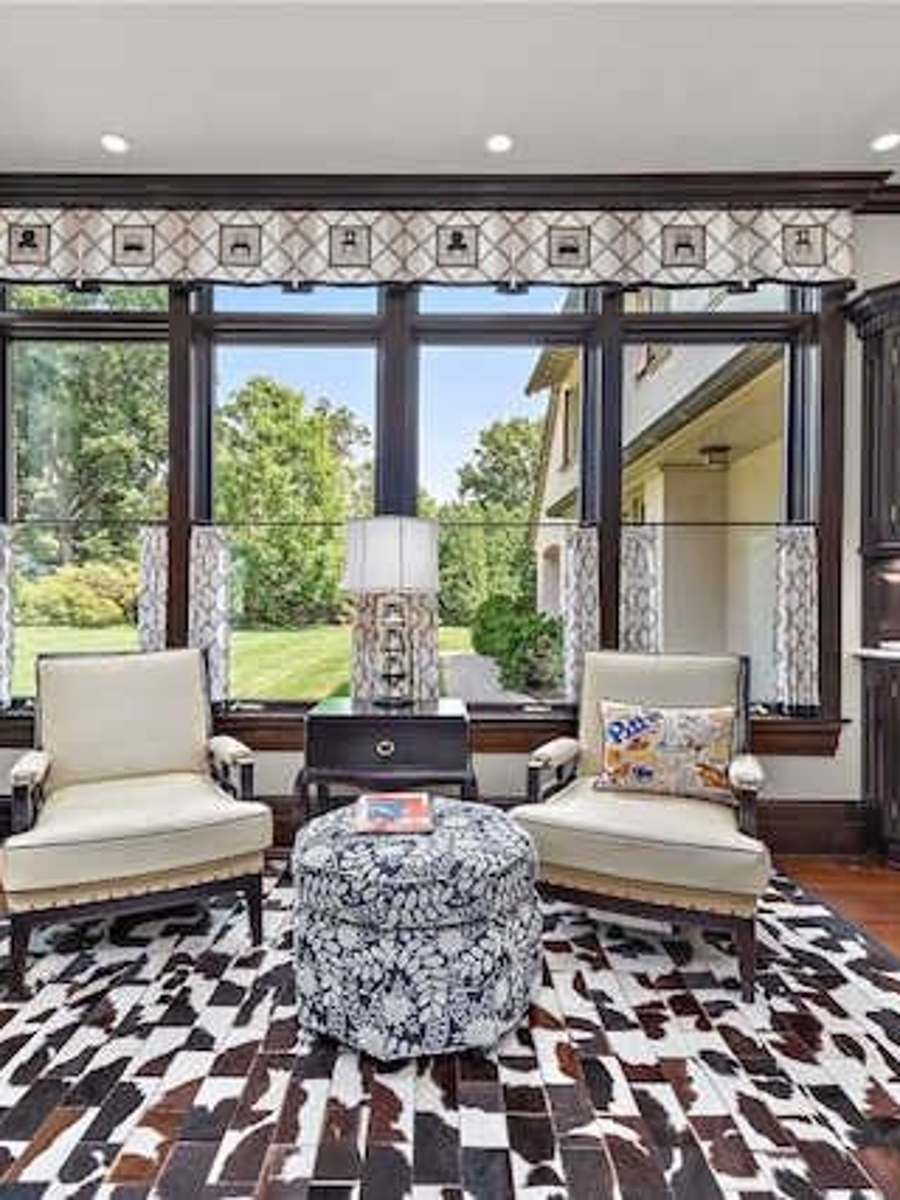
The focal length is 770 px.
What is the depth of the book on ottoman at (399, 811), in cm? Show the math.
Edge pixels: (355, 814), (432, 813)
Actual size ≈ 23.4 cm
Size in the image = √((432 − 355)² + (814 − 813)²) = 77 px
Distance = focal length × actual size ÷ size in the image = 770 × 23.4 ÷ 77 = 234.0 cm
